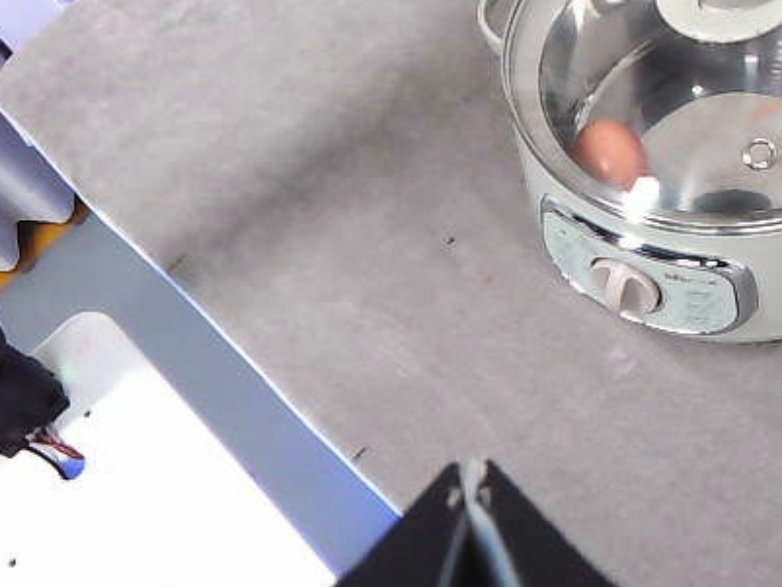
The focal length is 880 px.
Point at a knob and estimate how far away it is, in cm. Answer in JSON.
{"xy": [626, 293], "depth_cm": 45.6}
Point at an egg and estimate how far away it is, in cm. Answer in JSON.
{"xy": [609, 151], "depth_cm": 52.2}
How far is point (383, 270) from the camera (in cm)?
60.6
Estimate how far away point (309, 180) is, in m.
0.66
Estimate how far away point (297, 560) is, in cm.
52.1
